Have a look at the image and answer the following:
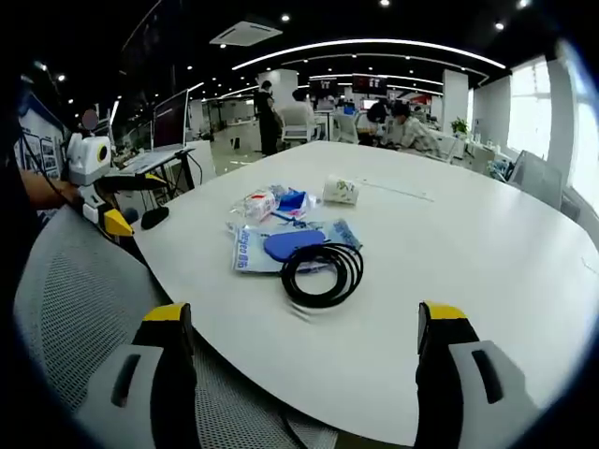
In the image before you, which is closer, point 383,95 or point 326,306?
point 326,306

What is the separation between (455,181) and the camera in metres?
0.639

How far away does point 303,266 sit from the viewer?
0.992 ft

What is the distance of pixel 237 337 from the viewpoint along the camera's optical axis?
0.206m

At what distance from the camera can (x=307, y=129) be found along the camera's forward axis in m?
2.724

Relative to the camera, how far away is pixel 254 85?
496.5 centimetres

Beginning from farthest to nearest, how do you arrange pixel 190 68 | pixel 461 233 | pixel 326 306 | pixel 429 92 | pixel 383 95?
pixel 429 92, pixel 190 68, pixel 383 95, pixel 461 233, pixel 326 306

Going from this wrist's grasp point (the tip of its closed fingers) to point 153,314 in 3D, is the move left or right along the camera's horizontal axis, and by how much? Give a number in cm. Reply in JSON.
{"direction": "left", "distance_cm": 8.8}

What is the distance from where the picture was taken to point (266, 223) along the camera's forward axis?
430 mm

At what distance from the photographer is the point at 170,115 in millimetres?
622

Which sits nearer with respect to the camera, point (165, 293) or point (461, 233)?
point (165, 293)

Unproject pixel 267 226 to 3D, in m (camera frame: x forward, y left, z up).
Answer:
(0.415, 0.076, -0.013)

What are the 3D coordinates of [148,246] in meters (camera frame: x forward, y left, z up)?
(0.362, 0.370, -0.062)

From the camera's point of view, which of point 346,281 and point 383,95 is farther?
point 383,95

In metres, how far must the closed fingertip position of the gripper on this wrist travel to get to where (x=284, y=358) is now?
0.120

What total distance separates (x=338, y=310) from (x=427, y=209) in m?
0.386

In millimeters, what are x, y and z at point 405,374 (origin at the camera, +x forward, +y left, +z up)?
(147, -115, -172)

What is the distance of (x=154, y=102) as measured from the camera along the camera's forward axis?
3.777 m

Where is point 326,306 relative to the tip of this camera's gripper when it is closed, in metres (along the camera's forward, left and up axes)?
(0.114, -0.019, -0.057)

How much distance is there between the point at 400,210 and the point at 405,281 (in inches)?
9.05

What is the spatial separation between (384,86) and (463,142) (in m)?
1.583

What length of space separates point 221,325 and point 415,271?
305 mm

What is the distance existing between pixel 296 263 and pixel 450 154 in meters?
2.698

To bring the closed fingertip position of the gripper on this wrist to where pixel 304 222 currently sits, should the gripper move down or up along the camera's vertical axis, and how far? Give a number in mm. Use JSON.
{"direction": "up", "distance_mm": 52}

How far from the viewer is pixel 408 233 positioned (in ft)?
1.218

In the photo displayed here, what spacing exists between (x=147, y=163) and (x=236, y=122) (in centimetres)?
524.2

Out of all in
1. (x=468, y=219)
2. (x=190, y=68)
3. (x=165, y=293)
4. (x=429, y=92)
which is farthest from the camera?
(x=429, y=92)
